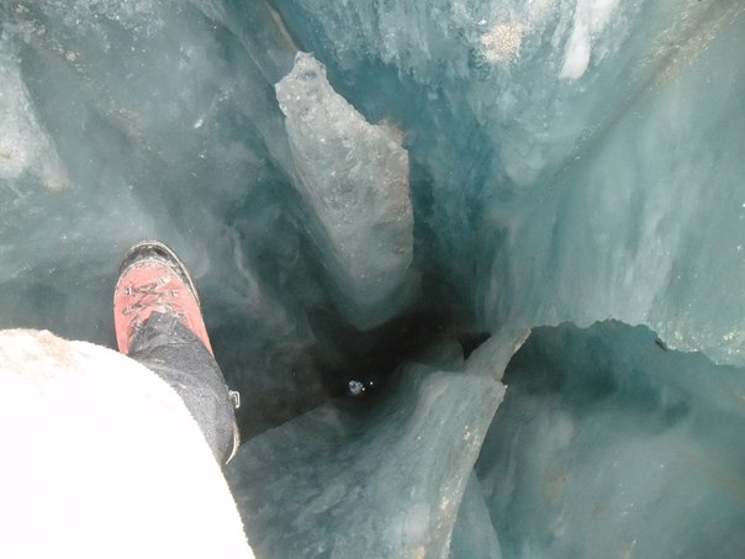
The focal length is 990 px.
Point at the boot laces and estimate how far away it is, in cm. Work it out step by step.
Pixel: (151, 300)
Edge pixels: (122, 309), (178, 293)
Size in pixels = sqrt((178 - 122)**2 + (309 - 293)**2) = 58 px
Real size ~ 7.5 cm
Depth = focal length * real size / size in pixels = 990 * 7.5 / 58 = 128.0 cm
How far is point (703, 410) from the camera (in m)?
1.161
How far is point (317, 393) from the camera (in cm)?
164.2
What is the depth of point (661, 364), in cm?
118.2
